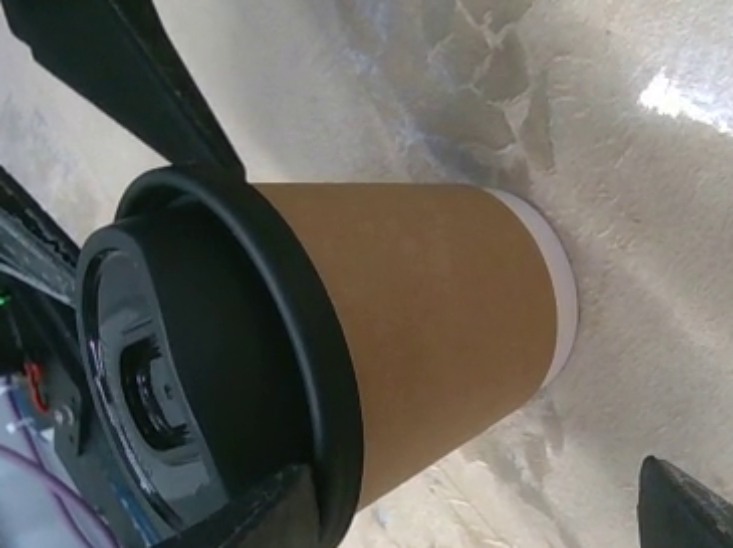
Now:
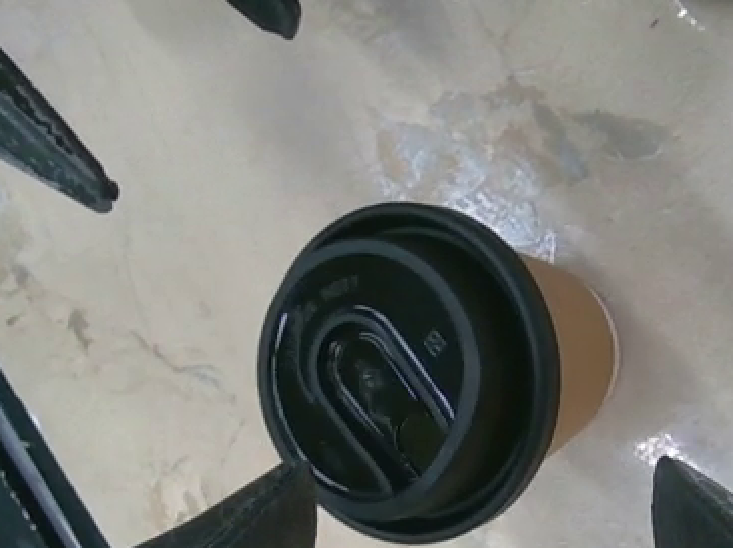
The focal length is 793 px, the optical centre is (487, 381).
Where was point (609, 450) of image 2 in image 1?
[663, 364]
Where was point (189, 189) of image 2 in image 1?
hidden
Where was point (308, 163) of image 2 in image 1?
[280, 56]
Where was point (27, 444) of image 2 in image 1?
hidden
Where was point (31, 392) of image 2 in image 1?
hidden
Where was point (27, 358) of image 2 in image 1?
hidden
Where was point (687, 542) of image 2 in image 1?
on the gripper
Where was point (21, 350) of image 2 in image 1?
hidden
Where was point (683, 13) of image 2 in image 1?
out of view
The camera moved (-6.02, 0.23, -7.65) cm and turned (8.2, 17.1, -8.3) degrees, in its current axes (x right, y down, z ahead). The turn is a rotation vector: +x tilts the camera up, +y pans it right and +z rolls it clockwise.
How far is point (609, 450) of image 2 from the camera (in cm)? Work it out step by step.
Match in image 1: (663, 364)
Lens distortion: small
With the camera's turn undone = (663, 364) rotated by (-8.2, -17.1, 8.3) degrees = (417, 486)
Shift in x = 417 − 609 = -192 px
Pixels from centre = 417 − 487 = -70 px
Depth = (focal length × move right − pixels from centre × move ahead) / shift = (793 × (-6.02) − (-70) × (-7.65)) / (-192) = (-4773.86 − 535.5) / (-192) = -5309.36 / (-192) = 27.7 cm
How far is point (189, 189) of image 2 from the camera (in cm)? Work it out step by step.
Match in image 1: hidden, so can't triangulate
Estimated depth ≈ 36.4 cm
